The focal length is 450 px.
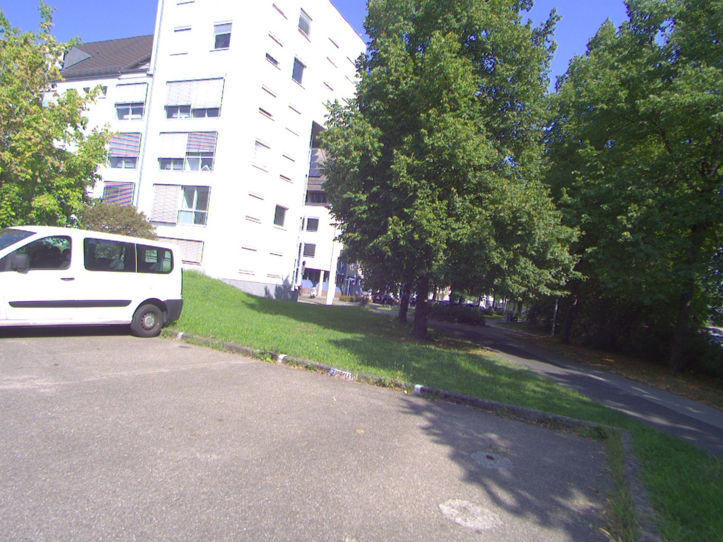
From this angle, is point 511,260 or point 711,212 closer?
point 511,260

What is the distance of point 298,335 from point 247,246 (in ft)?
52.2

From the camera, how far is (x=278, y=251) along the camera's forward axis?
2897cm

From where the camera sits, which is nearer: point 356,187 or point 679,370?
point 356,187

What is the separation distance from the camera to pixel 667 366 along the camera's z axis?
17.0 m

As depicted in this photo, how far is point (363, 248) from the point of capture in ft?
43.1

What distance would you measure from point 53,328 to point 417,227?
8274 mm

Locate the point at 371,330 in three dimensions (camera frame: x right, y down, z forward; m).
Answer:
(0.33, 2.07, 15.90)

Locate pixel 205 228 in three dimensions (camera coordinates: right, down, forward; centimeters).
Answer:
(-902, -236, 2546)

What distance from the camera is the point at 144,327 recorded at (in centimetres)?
874

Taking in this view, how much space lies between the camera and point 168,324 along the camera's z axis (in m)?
9.83

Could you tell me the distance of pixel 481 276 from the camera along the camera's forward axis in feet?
38.5

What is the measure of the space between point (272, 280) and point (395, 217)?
61.2 feet

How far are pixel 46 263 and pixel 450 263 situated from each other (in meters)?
9.04

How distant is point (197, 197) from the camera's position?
2590 cm

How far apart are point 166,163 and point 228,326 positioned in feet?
70.1

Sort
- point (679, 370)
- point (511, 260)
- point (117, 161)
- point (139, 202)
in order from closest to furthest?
point (511, 260) → point (679, 370) → point (139, 202) → point (117, 161)

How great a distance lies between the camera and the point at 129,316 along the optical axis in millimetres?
8470

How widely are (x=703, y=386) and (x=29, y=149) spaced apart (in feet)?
67.5

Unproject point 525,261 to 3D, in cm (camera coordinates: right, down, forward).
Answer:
(461, -25, 1280)

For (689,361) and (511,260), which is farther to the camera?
(689,361)

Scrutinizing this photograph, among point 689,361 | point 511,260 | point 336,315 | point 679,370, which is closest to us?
point 511,260

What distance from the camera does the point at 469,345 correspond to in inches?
620
